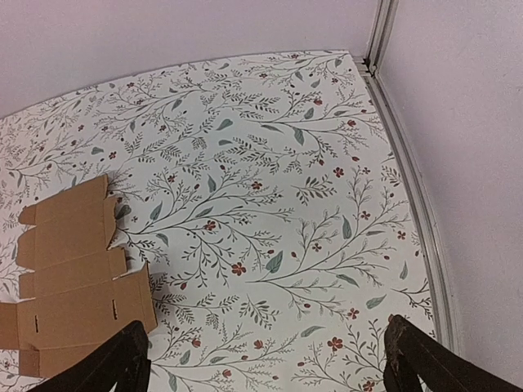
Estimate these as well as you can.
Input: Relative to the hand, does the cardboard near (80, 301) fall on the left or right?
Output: left
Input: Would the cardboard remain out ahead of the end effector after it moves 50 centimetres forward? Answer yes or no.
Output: no
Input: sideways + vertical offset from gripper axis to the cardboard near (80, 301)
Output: left by 28.2 centimetres, then down by 20.8 centimetres
